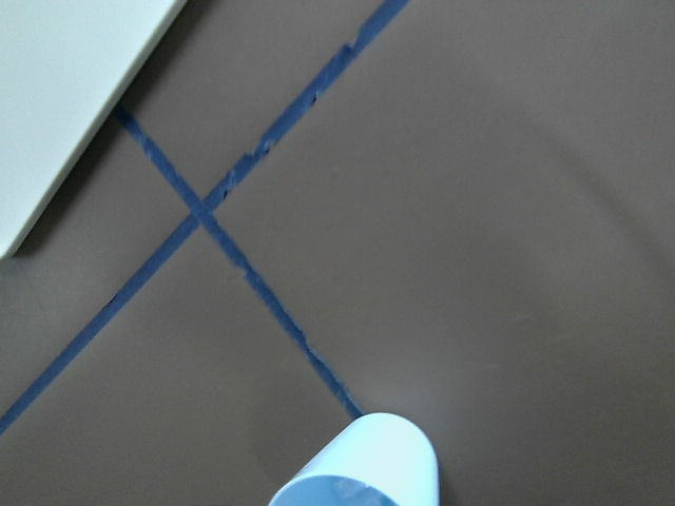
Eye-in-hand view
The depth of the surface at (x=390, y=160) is 260 mm.
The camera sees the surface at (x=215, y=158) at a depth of 292 mm.
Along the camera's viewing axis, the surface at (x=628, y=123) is 224 mm out.
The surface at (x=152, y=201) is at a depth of 310 mm.
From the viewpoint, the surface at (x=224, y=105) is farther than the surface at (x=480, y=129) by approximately 42 mm.
